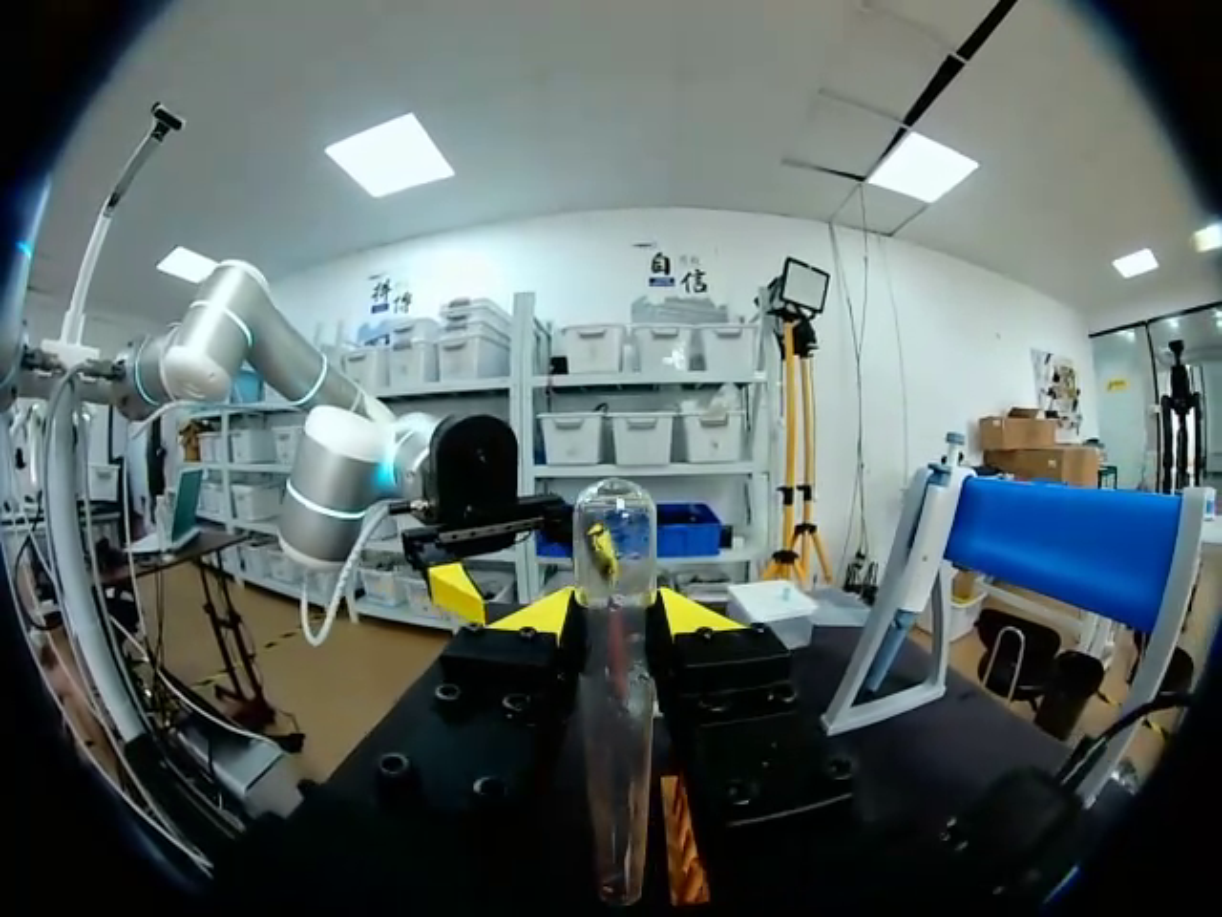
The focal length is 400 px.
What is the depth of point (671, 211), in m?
2.368
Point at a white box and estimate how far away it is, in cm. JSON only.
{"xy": [642, 430], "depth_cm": 174.5}
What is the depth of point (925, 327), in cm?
230.2
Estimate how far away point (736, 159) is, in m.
1.802
